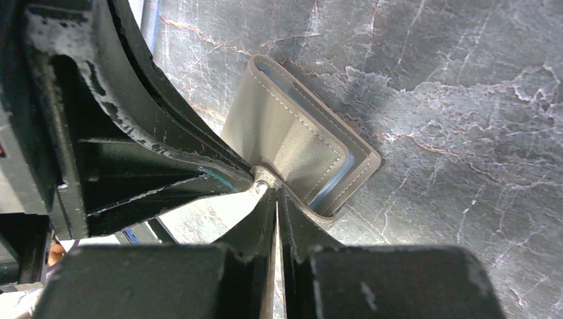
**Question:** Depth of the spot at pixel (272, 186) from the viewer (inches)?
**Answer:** It's about 5.9 inches away.

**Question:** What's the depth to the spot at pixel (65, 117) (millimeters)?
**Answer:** Roughly 63 millimeters from the viewpoint.

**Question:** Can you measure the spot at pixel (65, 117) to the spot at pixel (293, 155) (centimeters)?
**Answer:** My estimate is 9.3 centimeters.

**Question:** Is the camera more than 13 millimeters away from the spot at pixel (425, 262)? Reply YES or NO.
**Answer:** YES

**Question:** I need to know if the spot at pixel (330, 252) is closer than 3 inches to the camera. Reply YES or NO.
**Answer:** YES

